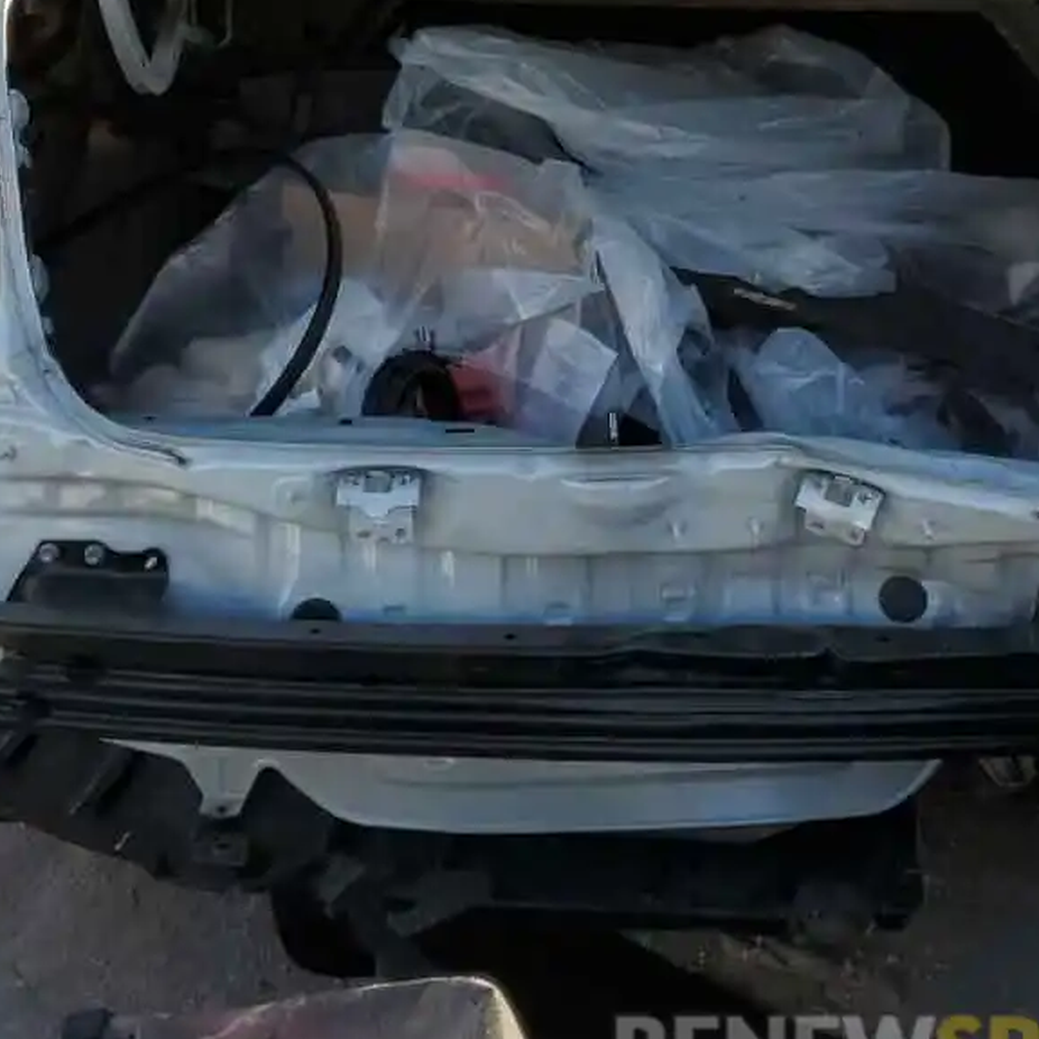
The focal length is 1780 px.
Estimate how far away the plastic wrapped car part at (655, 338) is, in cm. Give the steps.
Opposite edges: (597, 204), (681, 443)
True span ≈ 36.5 cm
Span in pixels = √((681 - 597)² + (443 - 204)²) = 253 px
Depth = focal length · true span / span in pixels = 1780 · 36.5 / 253 = 256.8 cm
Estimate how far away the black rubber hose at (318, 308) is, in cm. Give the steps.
Opposite edges: (293, 154), (272, 416)
True span ≈ 38.2 cm
Span in pixels = √((293 - 272)² + (416 - 154)²) = 263 px
Depth = focal length · true span / span in pixels = 1780 · 38.2 / 263 = 258.5 cm
